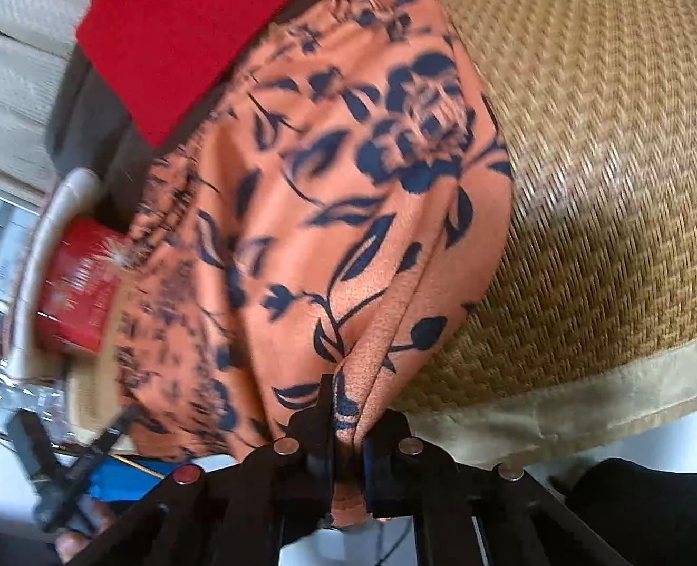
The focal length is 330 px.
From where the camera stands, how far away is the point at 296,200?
0.149 metres

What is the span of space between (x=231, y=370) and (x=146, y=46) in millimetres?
692

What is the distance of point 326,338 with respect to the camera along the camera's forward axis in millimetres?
123

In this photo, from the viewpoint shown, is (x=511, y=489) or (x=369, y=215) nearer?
(x=511, y=489)

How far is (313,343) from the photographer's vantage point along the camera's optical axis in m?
0.126

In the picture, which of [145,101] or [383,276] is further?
[145,101]

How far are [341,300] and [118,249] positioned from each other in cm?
83.0

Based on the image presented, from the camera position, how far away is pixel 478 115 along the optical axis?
0.362 feet

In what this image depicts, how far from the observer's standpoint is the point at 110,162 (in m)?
0.657

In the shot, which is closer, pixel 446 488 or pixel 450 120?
pixel 446 488

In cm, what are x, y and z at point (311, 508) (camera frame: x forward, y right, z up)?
(6.0, -0.8, -5.1)

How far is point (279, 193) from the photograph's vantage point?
15.6 cm

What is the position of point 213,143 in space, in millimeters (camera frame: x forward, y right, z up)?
(181, -85, 90)

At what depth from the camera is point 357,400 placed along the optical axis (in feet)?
0.277

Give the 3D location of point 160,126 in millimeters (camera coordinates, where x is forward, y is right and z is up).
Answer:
(545, -396, 336)

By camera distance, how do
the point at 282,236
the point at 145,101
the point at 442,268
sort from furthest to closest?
the point at 145,101 → the point at 282,236 → the point at 442,268

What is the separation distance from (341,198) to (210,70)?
21.29 inches

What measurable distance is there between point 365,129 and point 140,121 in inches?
26.67

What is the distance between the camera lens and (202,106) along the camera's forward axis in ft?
1.673

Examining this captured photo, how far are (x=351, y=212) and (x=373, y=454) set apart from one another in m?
0.092

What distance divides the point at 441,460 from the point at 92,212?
0.970 metres

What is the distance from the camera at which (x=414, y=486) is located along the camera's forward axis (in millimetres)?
61

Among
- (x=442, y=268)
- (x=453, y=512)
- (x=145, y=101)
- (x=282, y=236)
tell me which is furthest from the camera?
(x=145, y=101)
